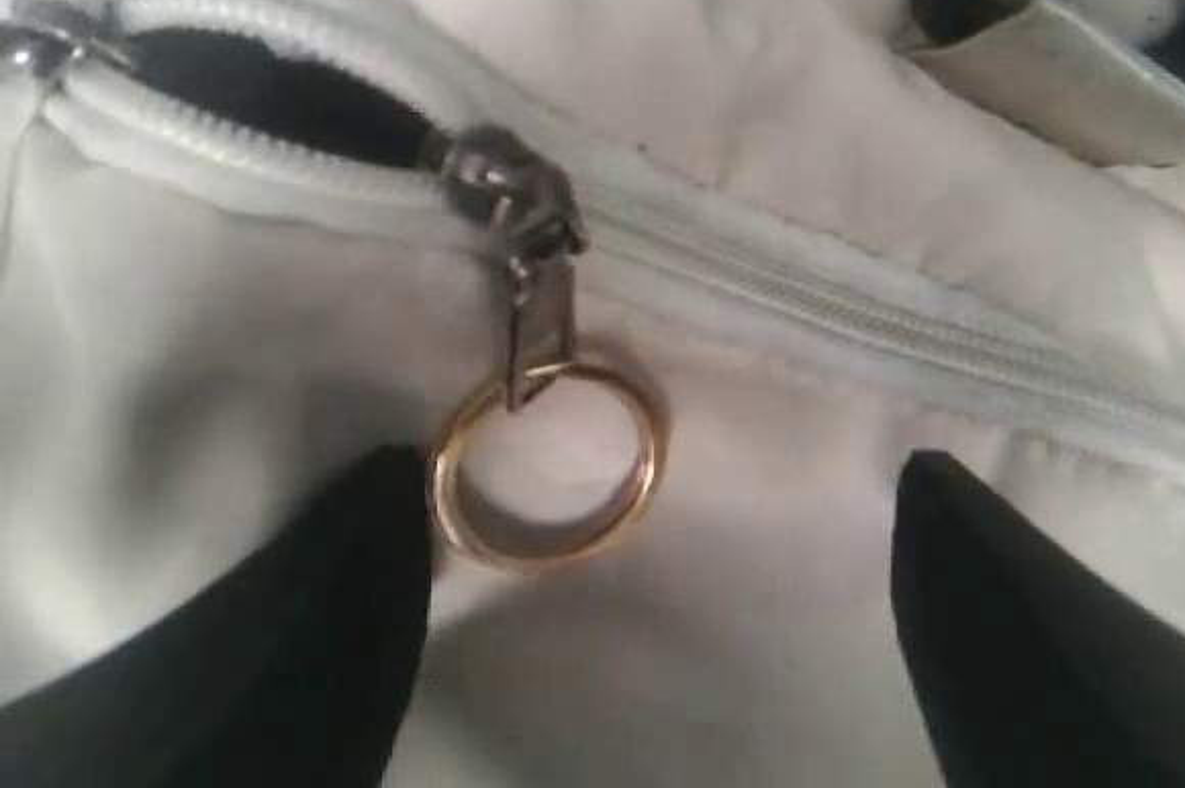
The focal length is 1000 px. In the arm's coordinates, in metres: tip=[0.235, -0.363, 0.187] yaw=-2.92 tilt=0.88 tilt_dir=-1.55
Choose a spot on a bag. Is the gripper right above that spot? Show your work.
Bag: at (732, 31)
Going straight down, the gripper lands at: (653, 531)
Offset right in the image ≈ 0.003 m
Offset up in the image ≈ 0.056 m
Image right, in the arm's axes = (cos(yaw), sin(yaw)) = (cos(-2.92), sin(-2.92)) = (-0.976, -0.220)
Image up, in the arm's axes = (-sin(yaw), cos(yaw)) = (0.220, -0.976)
Move = offset right × image right + offset up × image up = 0.003 × (-0.976, -0.220) + 0.056 × (0.220, -0.976) = (0.009, -0.055) m
Target = tip + move = (0.235, -0.363) + (0.009, -0.055) = (0.244, -0.418) m
Distance to move = √(0.009² + (-0.055)²) = 0.056 m
Lined up (within 0.02 m)? 0.056 ≥ 0.02, so no
